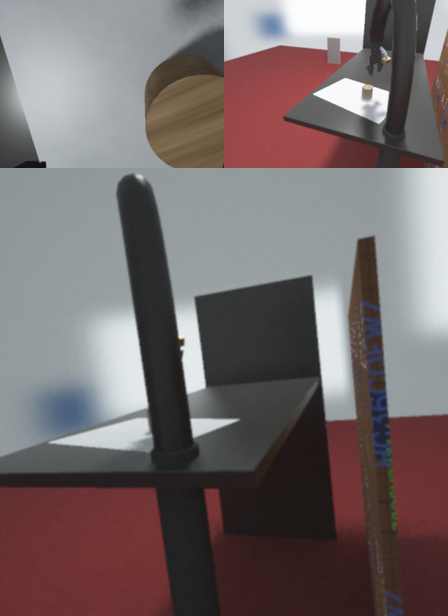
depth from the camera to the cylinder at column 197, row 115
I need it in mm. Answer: Approx. 158 mm
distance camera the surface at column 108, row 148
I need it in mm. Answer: Approx. 237 mm
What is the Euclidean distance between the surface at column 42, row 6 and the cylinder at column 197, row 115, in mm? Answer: Approx. 136 mm
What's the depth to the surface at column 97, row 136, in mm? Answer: Approx. 235 mm
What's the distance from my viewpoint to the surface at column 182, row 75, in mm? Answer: Approx. 157 mm
